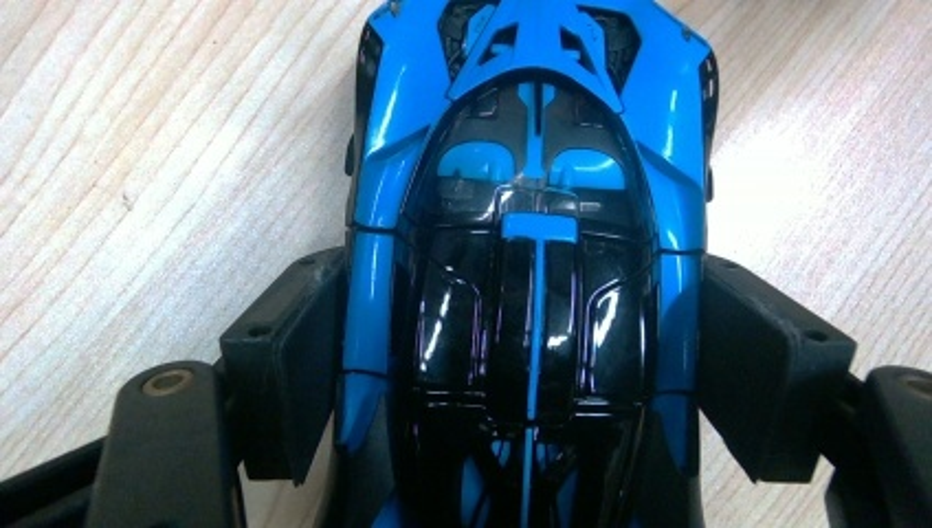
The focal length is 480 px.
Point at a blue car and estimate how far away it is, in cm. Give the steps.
Pixel: (528, 148)
Opposite edges: (351, 256), (703, 269)
Span in the image = sqrt((703 - 351)^2 + (269 - 256)^2) = 352 px
Real span: about 5.8 cm
Depth = focal length * real span / span in the image = 480 * 5.8 / 352 = 7.9 cm
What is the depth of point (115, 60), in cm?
11.2
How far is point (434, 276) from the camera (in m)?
0.074
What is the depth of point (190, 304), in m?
0.107
